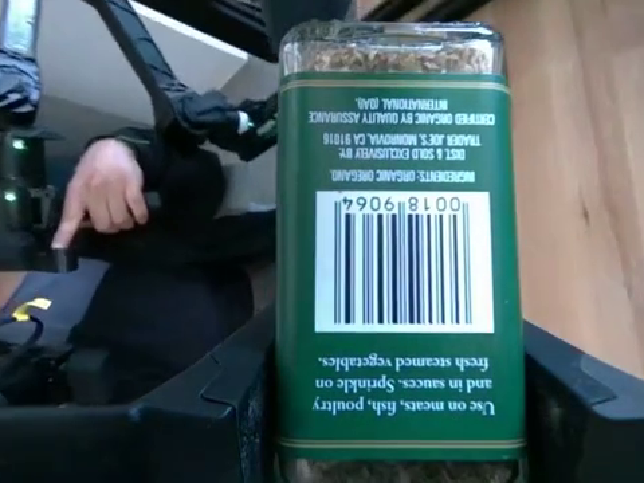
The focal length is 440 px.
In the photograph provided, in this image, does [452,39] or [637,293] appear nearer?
[452,39]

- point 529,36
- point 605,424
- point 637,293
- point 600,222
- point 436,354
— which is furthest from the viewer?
point 529,36

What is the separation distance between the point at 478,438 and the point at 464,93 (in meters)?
0.060

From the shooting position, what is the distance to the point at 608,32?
29.7cm

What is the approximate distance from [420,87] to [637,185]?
26.8cm

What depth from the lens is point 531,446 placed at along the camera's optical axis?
0.071 metres

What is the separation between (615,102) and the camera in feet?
0.943

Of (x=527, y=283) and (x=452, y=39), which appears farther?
(x=527, y=283)

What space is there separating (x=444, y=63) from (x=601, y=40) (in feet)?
1.002

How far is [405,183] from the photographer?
7.8 cm

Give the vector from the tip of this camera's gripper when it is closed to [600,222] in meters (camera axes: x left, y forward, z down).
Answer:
(-0.174, 0.177, -0.032)

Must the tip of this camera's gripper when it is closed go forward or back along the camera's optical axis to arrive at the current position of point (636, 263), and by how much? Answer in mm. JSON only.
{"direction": "forward", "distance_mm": 157}

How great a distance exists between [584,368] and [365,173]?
0.158 ft

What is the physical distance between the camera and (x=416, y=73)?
7.9 centimetres

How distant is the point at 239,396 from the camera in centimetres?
6.1

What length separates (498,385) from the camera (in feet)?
0.234

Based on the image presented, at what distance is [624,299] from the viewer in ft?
0.879

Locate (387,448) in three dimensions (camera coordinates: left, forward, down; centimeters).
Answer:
(-1.1, 7.2, 3.5)

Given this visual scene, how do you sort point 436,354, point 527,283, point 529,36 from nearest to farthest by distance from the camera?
point 436,354
point 527,283
point 529,36

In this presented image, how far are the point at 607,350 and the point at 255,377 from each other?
0.945 ft

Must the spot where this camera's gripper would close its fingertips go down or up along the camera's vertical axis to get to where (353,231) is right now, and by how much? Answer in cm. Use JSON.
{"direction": "up", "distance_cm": 2.0}

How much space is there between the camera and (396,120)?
7.8 centimetres

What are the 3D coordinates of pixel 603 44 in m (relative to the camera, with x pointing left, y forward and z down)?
(-0.201, 0.299, -0.141)

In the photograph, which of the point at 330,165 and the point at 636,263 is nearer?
the point at 330,165

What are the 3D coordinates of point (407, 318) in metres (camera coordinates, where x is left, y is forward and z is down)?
(-0.015, 0.075, 0.013)

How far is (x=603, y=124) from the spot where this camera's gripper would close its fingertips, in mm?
276
